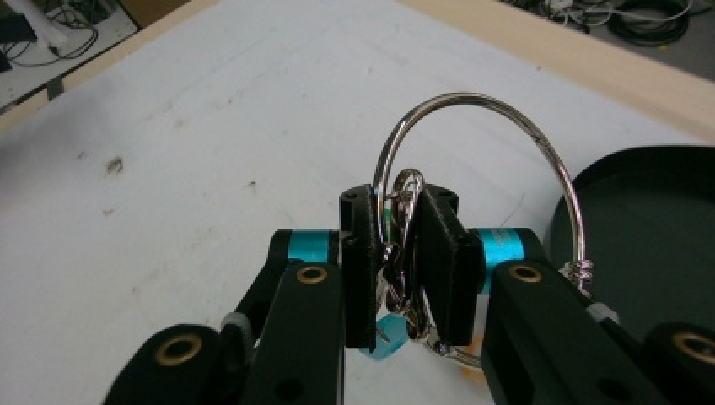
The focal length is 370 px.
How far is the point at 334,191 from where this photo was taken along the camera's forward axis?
285 mm

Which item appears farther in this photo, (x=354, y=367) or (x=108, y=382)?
(x=108, y=382)

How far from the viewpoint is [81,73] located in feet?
1.58

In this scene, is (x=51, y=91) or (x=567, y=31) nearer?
(x=567, y=31)

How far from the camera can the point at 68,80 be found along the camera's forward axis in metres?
0.48

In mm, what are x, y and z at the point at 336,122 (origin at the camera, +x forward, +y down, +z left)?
(321, -71, 17)

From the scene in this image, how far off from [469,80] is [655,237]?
180 mm

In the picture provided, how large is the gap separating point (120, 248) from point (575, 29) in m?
1.47

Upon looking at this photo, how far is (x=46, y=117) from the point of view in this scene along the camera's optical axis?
1.398 ft

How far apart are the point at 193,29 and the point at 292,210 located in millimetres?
328

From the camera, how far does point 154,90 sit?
407 mm

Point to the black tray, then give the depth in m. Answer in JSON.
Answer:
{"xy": [650, 228], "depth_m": 0.223}

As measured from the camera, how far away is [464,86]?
1.028 ft

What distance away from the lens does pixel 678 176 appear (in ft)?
0.76

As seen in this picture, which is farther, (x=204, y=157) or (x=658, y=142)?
(x=204, y=157)

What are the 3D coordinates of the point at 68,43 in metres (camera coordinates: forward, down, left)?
(1.807, -0.798, 1.432)

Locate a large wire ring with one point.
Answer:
(476, 95)

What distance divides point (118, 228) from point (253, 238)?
130 mm

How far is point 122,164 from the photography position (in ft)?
1.16
